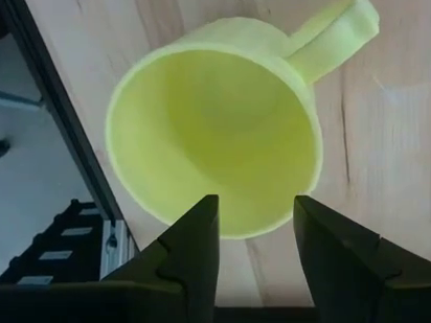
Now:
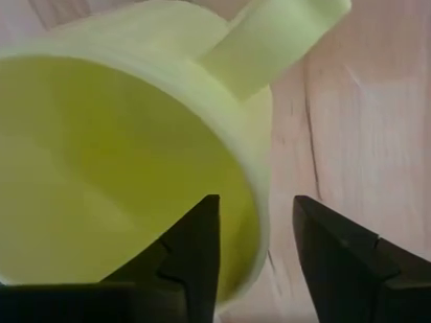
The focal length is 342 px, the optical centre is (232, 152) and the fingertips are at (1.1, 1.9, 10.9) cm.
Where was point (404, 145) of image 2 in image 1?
[416, 138]
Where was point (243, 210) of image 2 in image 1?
[306, 176]
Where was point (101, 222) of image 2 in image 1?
[192, 182]
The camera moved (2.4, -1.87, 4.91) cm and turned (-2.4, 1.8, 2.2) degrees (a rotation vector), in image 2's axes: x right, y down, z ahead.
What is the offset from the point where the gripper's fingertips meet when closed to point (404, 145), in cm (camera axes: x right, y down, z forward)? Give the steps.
Same point in image 1: (416, 138)
Lens distortion: small
Without the rotation = (416, 138) rotated by (2.4, -1.8, -2.2) degrees = (402, 117)
Shift in y = 117 - 145 = -28 px
Pixels from centre = 117 - 152 = -35 px
Depth = (focal length × move down - pixels from centre × move ahead) / shift = (342 × (-1.87) - (-35) × 4.91) / (-28) = (-639.54 - (-171.85)) / (-28) = -467.69 / (-28) = 16.7 cm
Right of the camera = (x - centre x) × depth / focal length = (404 - 232) × 16.7 / 342 = 8.4 cm
Down from the camera = (y - centre y) × depth / focal length = (145 - 152) × 16.7 / 342 = -0.3 cm
From the fingertips = (right, down, depth) - fingertips = (8.4, -0.3, 16.7) - (1.1, 1.9, 10.9) = (7.3, -2.2, 5.8) cm
Between the fingers? no
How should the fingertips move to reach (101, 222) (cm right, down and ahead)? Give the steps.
Same point in image 1: (192, 182)
Lens distortion: small
Without the rotation = (192, 182) rotated by (2.4, -1.8, -2.2) degrees = (182, 169)
Shift in x = 182 - 101 = 81 px
Pixels from centre = 182 - 232 = -50 px
Depth = (focal length × move right - pixels from centre × move ahead) / shift = (342 × 2.4 - (-50) × 4.91) / 81 = (820.8 - (-245.5)) / 81 = 1066.3 / 81 = 13.2 cm
Right of the camera = (x - centre x) × depth / focal length = (101 - 232) × 13.2 / 342 = -5.1 cm
Down from the camera = (y - centre y) × depth / focal length = (222 - 152) × 13.2 / 342 = 2.7 cm
From the fingertips = (right, down, depth) - fingertips = (-5.1, 2.7, 13.2) - (1.1, 1.9, 10.9) = (-6.2, 0.8, 2.3) cm
Between the fingers? no
